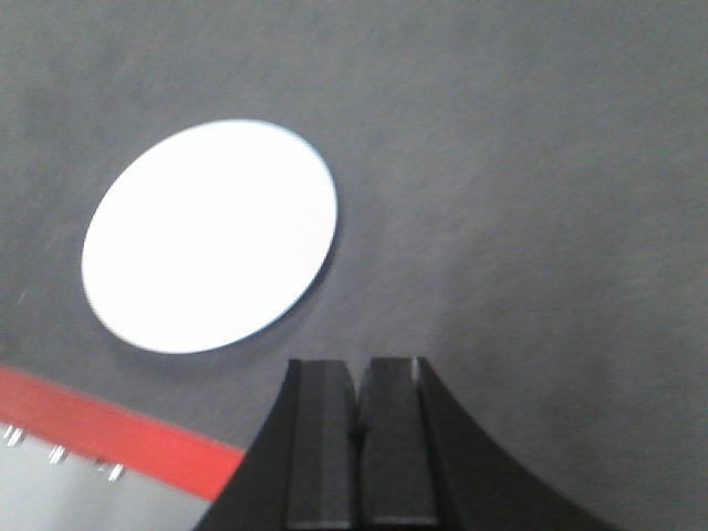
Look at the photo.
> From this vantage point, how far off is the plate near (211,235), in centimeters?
40.4 cm
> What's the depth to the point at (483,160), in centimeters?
39.5 cm
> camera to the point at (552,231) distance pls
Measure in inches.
14.2 in
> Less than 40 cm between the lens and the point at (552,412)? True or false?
True
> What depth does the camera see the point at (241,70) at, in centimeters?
47.8 cm
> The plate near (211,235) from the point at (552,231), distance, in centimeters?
23.9 cm
